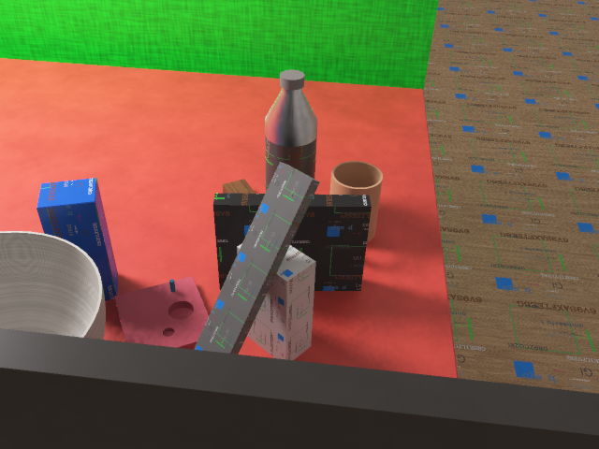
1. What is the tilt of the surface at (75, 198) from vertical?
89 deg
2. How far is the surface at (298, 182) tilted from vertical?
35 deg
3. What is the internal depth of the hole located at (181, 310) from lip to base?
0.01 meters
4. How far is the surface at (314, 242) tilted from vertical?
0 deg
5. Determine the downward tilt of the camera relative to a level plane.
38 deg
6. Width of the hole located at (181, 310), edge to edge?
0.03 meters
